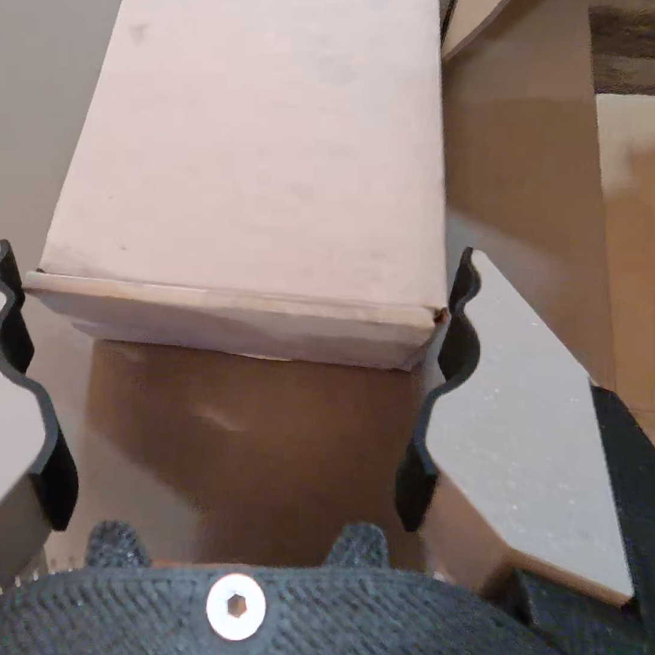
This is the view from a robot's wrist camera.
Operator: Please estimate how far pixel (334, 68) lies from pixel (423, 175).
1) 0.045 metres
2) 0.077 metres
3) 0.026 metres
Robot: 1
Operator: How far away does pixel (606, 279) sit from the point where this was shot?
1) 0.397 metres
2) 0.578 metres
3) 0.273 metres
4) 0.188 metres
Robot: 4
Operator: Find the depth of the closed white mailer box at (261, 110).
1) 0.087 metres
2) 0.135 metres
Robot: 2
Operator: What distance separates pixel (415, 223) from the closed white mailer box at (261, 110)?
1) 0.028 metres
2) 0.056 metres
Robot: 2
Operator: depth from camera for pixel (211, 479)
1) 0.154 metres
2) 0.104 metres
Robot: 1
